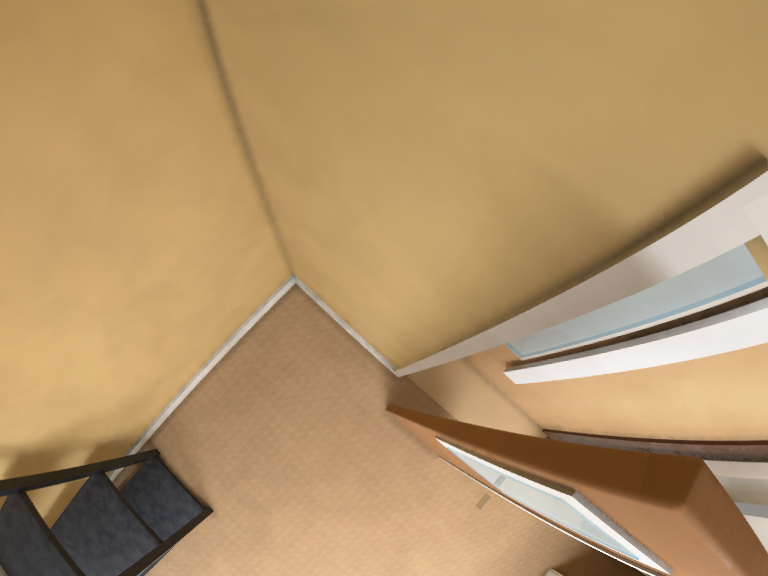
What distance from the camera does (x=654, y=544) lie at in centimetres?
26.7

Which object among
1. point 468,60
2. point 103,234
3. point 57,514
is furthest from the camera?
point 57,514

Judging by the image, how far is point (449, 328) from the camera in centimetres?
93.3

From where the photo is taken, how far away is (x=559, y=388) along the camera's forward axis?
5.040 feet

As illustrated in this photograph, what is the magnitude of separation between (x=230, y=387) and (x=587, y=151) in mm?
2205

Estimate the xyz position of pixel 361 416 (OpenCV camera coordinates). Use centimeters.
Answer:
(-13.5, 77.1, 206.6)

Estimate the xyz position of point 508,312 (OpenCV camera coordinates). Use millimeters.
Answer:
(231, 46, 641)

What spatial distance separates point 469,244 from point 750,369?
2.864ft

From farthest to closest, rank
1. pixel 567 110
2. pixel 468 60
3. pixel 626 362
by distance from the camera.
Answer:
pixel 626 362
pixel 468 60
pixel 567 110

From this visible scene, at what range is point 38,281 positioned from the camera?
607mm

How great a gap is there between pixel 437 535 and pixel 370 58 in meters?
2.403

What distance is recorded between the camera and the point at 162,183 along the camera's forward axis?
0.816 metres

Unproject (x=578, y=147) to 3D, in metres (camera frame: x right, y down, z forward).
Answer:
(0.188, -0.136, 0.294)

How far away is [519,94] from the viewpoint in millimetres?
298

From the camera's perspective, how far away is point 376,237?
2.715ft

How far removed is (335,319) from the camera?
218.1 cm

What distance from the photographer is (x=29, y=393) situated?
73.8 centimetres

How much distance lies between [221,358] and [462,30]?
2.205m

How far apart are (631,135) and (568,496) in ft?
1.270

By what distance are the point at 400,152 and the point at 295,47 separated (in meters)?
0.244

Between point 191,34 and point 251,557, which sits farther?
point 251,557

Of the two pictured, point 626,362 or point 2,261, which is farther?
point 626,362

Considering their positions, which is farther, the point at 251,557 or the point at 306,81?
the point at 251,557
